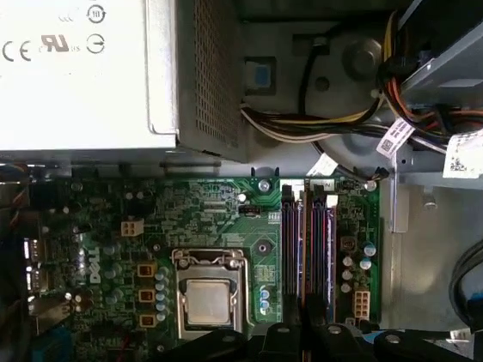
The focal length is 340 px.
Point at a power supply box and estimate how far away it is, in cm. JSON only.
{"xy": [125, 74], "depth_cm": 8.9}
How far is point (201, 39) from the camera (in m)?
0.116
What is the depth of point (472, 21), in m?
0.115
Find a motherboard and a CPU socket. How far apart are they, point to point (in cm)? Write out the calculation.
Motherboard: pixel (143, 265), depth: about 23.3 cm
CPU socket: pixel (212, 275), depth: about 23.6 cm
Offset across the image: about 4.7 cm
Depth offset = 23.6 - 23.3 = 0.3 cm
Distance = sqrt(offset across the image^2 + depth offset^2) = sqrt(4.7^2 + 0.3^2) = 4.7 cm
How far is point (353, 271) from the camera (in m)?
0.231
